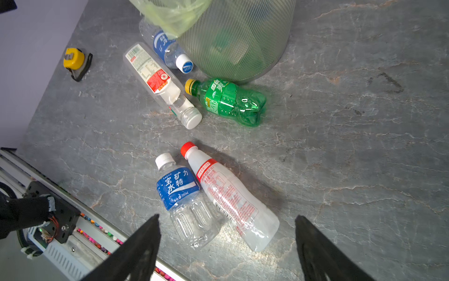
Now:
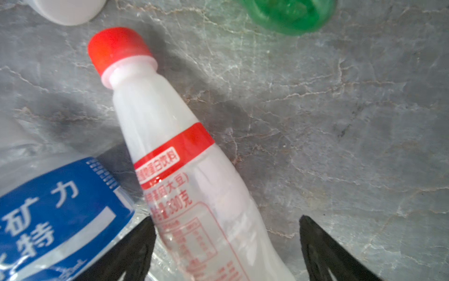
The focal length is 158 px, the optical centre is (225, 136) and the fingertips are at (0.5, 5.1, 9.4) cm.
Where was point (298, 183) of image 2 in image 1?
[267, 184]
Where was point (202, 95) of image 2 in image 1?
[227, 147]
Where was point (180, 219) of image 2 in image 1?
[213, 188]
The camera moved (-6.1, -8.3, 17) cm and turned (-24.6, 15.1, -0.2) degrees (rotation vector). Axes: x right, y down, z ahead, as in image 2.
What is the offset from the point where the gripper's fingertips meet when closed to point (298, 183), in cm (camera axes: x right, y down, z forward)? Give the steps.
Same point in image 1: (267, 184)
Lens distortion: small
Without the rotation = (267, 184) rotated by (24.6, -15.1, 0.2) degrees = (223, 114)
Disparity in x = 223 - 298 = -75 px
Pixels from centre = 223 - 225 = -2 px
Depth = (focal length × move right - pixels from centre × move ahead) / disparity = (158 × (-6.1) - (-2) × 17) / (-75) = (-963.8 - (-34)) / (-75) = -929.8 / (-75) = 12.4 cm
Right of the camera ≈ 5.7 cm
Down from the camera ≈ 3.4 cm
From the fingertips = (right, down, depth) - fingertips = (5.7, 3.4, 12.4) - (0.5, 5.1, 9.4) = (5.2, -1.7, 3.0) cm
Between the fingers? no
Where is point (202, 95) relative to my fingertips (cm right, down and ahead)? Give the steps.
Same point in image 1: (227, 147)
Lens distortion: small, but non-square pixels can throw off triangulation
Estimated depth ≈ 11.3 cm
Right of the camera = (x - centre x) × depth / focal length = (202 - 225) × 11.3 / 158 = -1.6 cm
Down from the camera = (y - centre y) × depth / focal length = (95 - 136) × 11.3 / 158 = -2.9 cm
From the fingertips = (right, down, depth) - fingertips = (-1.6, -2.9, 11.3) - (0.5, 5.1, 9.4) = (-2.1, -8.0, 1.9) cm
Between the fingers? no
